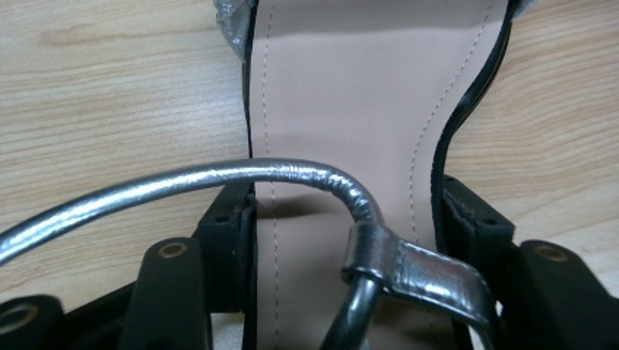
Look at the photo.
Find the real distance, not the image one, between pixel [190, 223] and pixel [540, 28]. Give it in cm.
14.8 cm.

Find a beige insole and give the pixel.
[343, 115]

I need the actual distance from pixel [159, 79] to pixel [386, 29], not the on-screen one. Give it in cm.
8.6 cm.

